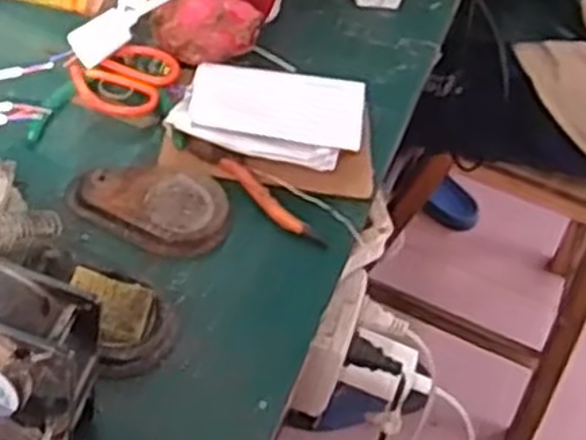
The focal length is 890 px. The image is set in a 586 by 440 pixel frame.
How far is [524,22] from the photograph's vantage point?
3.509 feet

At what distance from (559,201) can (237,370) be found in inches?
28.67

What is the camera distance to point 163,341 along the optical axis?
1.806 feet

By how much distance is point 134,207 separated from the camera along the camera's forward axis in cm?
61.4

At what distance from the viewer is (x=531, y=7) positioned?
42.14 inches

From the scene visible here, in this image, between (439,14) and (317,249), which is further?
(439,14)

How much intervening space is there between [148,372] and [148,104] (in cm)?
23.4

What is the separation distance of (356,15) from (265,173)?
244mm

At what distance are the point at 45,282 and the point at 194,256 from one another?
0.611 feet

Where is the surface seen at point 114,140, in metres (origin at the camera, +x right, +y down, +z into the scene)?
(-0.139, -0.062, 0.678)

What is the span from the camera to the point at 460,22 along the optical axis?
1.052 metres

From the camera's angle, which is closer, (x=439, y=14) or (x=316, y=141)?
(x=316, y=141)

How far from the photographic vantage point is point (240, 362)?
560 millimetres

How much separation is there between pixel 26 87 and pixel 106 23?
0.268 feet

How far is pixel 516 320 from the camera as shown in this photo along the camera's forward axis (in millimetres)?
1518

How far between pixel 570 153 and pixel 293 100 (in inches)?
21.73

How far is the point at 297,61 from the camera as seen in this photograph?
78.2 cm

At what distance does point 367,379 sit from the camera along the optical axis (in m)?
0.716

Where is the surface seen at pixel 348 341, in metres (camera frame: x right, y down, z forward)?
(0.038, 0.088, 0.665)

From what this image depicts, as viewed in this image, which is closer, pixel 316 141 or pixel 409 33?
pixel 316 141

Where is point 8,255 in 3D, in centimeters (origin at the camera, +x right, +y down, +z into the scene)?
(-18.7, 2.4, 56.4)
